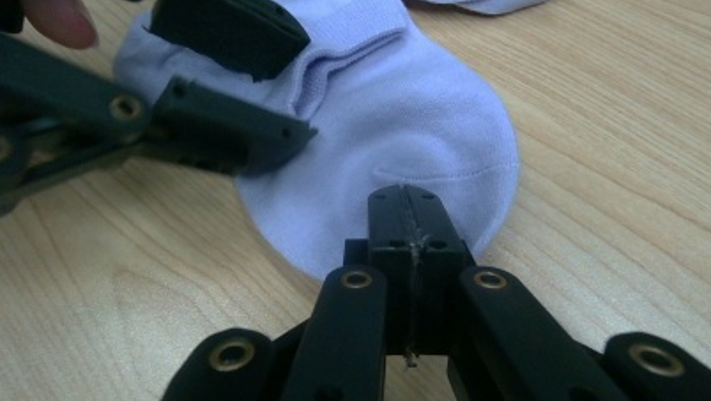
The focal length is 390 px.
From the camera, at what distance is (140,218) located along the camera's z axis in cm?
11.8

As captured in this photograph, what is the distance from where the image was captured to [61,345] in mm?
104

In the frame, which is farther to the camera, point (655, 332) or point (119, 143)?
point (655, 332)

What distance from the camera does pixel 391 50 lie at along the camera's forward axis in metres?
0.121

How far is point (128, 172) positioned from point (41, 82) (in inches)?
2.46

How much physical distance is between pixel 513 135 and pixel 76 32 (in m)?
0.118

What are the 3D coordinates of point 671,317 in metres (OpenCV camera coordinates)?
(0.086, 0.032, 0.103)

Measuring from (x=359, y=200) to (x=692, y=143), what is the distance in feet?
0.373

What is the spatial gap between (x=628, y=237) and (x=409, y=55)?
0.281 ft

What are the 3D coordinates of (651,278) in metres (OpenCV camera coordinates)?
(0.084, 0.022, 0.107)

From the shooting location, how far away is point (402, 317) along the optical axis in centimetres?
7.7

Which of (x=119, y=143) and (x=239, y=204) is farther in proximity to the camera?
(x=239, y=204)

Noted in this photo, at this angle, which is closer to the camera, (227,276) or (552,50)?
(227,276)

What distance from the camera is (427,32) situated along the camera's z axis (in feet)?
0.476

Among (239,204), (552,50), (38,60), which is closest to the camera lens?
(38,60)

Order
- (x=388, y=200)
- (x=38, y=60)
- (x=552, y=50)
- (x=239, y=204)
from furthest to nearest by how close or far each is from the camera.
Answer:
(x=552, y=50), (x=239, y=204), (x=388, y=200), (x=38, y=60)

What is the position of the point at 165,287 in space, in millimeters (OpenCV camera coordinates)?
(-54, 25, 109)

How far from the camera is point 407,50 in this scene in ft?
0.396

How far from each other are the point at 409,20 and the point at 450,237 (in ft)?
0.274

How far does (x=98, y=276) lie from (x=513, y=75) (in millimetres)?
149

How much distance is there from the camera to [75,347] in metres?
0.103

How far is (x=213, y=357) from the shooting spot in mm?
57

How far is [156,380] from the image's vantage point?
0.326 feet
